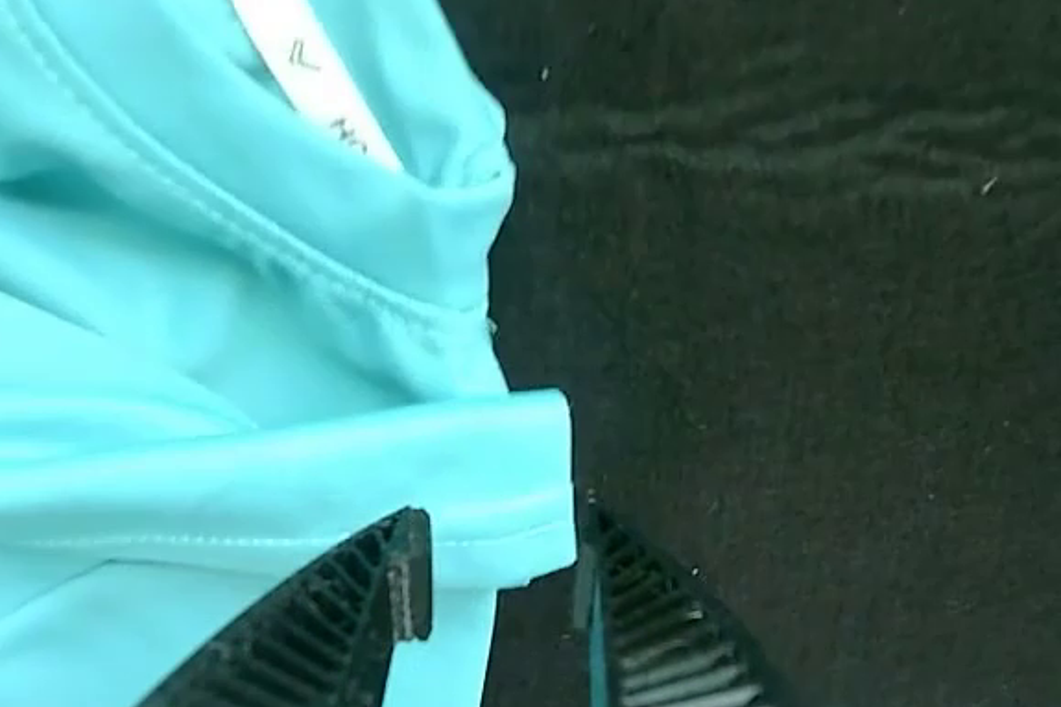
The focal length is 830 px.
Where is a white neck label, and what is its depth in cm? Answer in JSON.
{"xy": [272, 4], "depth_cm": 13.3}
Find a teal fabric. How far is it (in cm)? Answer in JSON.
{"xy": [185, 336], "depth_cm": 14.8}
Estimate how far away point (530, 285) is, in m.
0.168
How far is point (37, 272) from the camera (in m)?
0.142
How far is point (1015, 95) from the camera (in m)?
0.161
